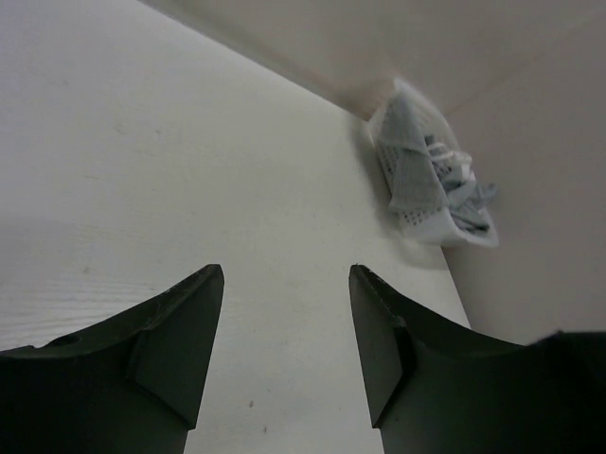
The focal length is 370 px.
With pixel (85, 231) set to zero depth, pixel (434, 220) sits at 334mm.
The additional distance from the camera to pixel (29, 94), beyond pixel (390, 434), is 229mm.
As the crow flies, pixel (434, 220) to pixel (85, 231) is 531mm.
Pixel (237, 176) sits 454mm from the camera.
Pixel (228, 313) appears at a camera distance of 367mm.
